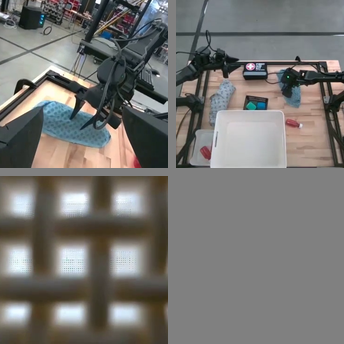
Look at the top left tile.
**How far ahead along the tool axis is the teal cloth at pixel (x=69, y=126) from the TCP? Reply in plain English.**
The fingertips would draw level with the teal cloth at pixel (x=69, y=126) after a forward move of 30.9 centimeters.

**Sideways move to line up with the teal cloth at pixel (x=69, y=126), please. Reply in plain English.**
The arm's lateral step to align the jaws with the teal cloth at pixel (x=69, y=126) is 1.5 centimeters left.

